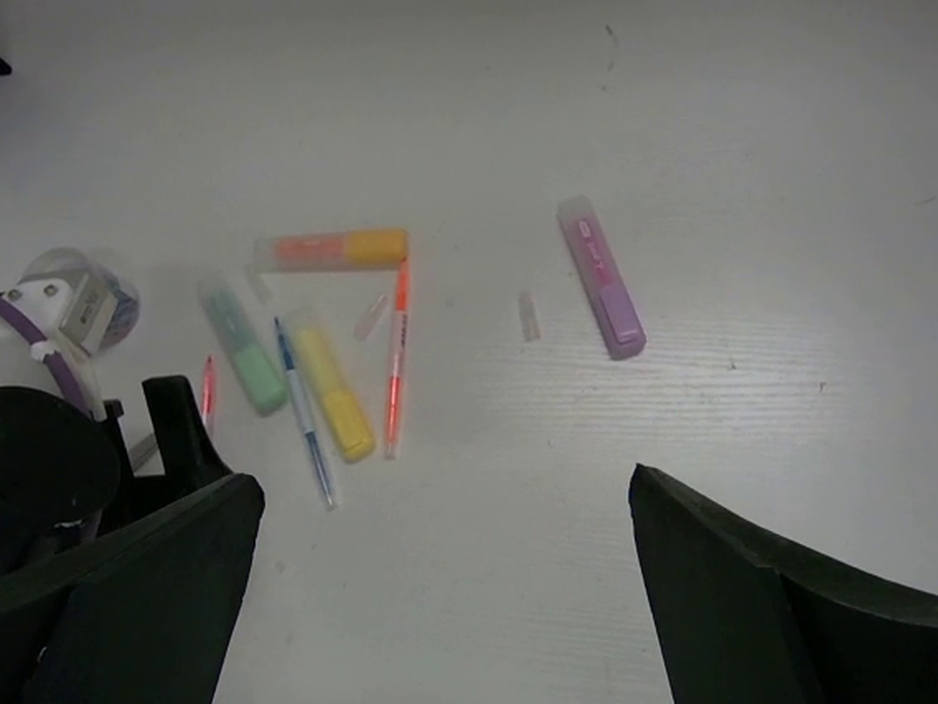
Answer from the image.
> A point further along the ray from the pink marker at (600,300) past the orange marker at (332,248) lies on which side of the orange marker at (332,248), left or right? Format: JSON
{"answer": "left"}
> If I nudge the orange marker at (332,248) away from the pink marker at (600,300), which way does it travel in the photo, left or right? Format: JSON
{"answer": "left"}
